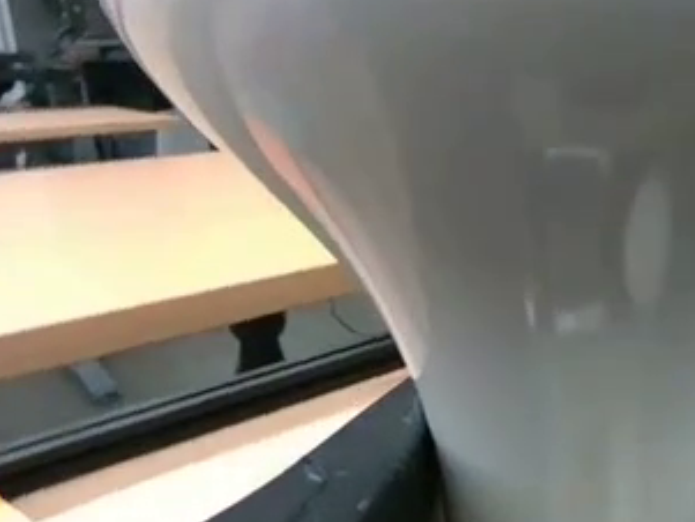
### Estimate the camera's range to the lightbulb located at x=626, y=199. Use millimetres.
50 mm

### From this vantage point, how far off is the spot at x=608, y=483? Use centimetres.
6.7 cm

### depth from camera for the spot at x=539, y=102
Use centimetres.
4.7 cm

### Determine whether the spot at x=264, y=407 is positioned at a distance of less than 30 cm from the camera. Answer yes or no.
no

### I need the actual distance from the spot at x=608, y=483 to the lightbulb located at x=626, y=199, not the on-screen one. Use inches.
1.2 in

